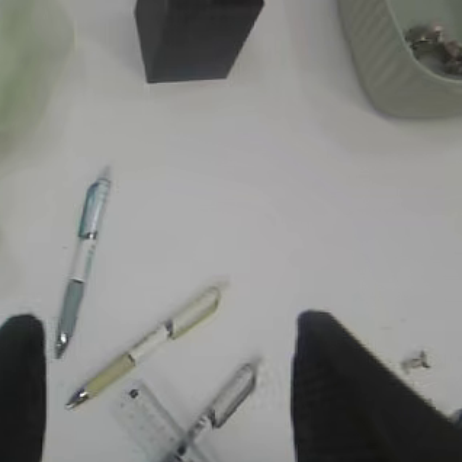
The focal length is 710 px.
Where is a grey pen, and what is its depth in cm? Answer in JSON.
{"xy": [96, 193], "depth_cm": 54.4}
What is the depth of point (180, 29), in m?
0.525
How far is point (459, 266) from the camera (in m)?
0.583
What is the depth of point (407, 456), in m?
0.077
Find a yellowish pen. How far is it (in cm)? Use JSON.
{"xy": [196, 310], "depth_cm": 52.6}
